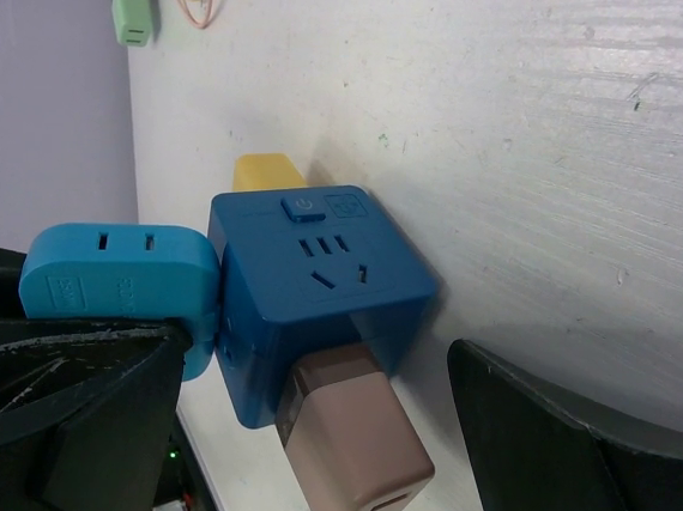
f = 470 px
Prompt: Distance from the jaw tips to the light-blue plug located at [119, 281] along the approach axis?
Response: 7 mm

Prompt: does the tool need to go right to center on the light-blue plug located at [119, 281]
Response: Nope

